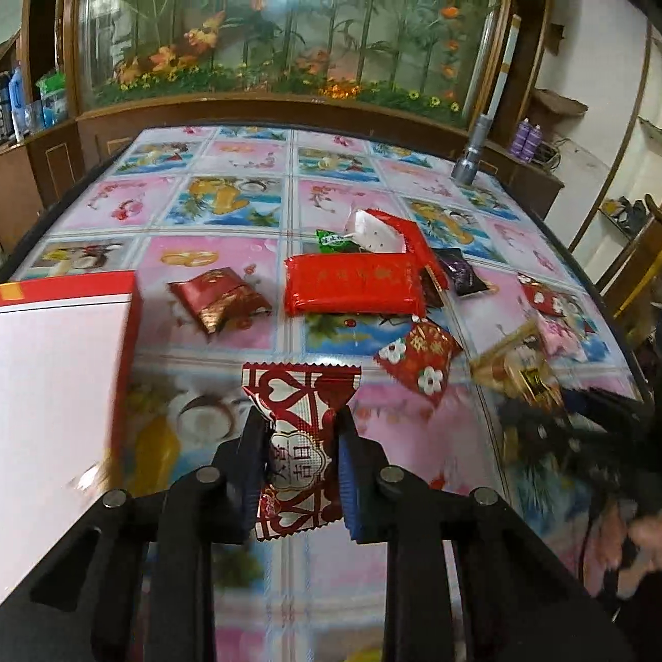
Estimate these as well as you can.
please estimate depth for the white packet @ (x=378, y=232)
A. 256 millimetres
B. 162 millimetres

A

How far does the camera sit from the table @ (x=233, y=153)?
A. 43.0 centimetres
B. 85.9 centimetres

A

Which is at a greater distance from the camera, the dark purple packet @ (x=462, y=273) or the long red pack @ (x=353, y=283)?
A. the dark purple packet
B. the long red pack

A

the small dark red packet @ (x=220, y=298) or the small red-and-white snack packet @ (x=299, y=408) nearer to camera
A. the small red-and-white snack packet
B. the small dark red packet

A

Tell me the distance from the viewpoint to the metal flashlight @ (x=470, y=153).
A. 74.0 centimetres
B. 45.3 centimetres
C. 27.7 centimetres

B

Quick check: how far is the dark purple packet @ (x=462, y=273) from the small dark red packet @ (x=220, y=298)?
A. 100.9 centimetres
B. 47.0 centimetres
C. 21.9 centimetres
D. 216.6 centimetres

C

